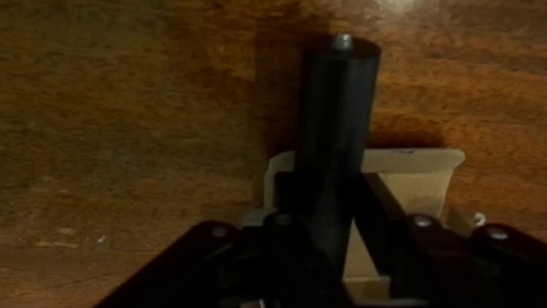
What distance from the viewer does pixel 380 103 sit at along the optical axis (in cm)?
18.7

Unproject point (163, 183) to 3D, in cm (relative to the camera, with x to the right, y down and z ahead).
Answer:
(-4.9, 1.3, 19.4)

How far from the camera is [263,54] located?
17.0cm

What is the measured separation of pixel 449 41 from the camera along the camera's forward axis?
6.94 inches

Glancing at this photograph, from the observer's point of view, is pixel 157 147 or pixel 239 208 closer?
pixel 157 147

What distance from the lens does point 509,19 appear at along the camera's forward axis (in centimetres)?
17.5

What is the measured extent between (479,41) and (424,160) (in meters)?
0.054

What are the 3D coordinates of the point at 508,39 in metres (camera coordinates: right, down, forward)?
(0.091, -0.045, 0.179)

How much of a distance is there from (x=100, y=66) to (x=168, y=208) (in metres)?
0.072

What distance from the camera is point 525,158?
21.0 cm

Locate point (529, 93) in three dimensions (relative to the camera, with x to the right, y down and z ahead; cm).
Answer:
(10.7, -2.5, 19.3)

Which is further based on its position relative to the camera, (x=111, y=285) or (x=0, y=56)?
(x=111, y=285)

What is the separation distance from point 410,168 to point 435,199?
2.4cm

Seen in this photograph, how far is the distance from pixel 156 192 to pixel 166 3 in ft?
0.272

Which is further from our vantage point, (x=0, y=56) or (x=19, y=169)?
(x=19, y=169)

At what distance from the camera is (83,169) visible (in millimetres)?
186

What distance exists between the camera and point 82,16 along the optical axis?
0.155 m

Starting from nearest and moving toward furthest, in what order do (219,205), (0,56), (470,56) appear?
(0,56) < (470,56) < (219,205)

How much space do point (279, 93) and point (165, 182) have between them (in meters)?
0.064

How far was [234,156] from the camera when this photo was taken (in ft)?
0.628

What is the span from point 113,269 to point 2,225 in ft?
0.182

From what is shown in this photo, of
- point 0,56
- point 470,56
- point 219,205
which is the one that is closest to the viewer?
point 0,56

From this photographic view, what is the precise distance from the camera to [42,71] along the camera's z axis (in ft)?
0.534
